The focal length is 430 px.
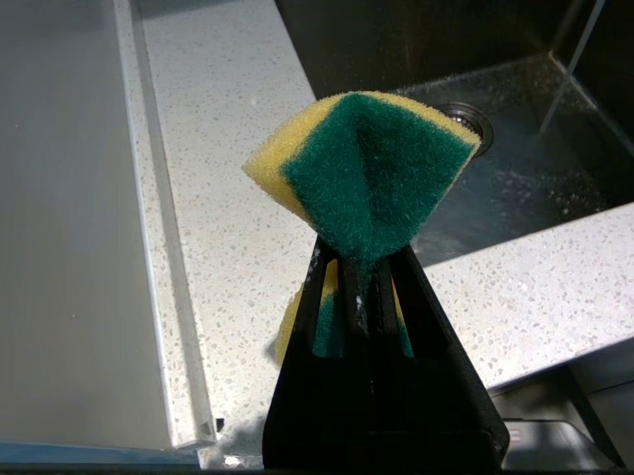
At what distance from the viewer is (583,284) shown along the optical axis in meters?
0.320

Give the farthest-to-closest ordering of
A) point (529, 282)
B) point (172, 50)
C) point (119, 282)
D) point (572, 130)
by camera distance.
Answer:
point (572, 130) → point (172, 50) → point (529, 282) → point (119, 282)

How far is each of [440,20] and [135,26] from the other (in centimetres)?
43.7

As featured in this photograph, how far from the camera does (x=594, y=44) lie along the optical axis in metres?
0.666

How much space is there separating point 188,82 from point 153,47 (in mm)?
74

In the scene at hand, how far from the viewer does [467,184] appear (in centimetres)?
62.6

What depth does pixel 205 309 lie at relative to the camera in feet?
1.073

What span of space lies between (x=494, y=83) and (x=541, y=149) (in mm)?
152

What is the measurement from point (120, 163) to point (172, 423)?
0.594 ft

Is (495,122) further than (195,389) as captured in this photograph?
Yes

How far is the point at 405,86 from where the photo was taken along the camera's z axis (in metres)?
0.726

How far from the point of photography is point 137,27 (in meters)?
0.462

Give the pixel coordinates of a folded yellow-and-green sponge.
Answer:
[371,165]

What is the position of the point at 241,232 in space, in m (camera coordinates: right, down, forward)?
(-0.063, -0.004, 0.358)

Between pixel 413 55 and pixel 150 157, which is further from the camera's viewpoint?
pixel 413 55

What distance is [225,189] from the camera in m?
0.380

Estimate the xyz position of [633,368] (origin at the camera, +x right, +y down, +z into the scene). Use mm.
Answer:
(618, 257, 818)

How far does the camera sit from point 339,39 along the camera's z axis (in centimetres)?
63.0
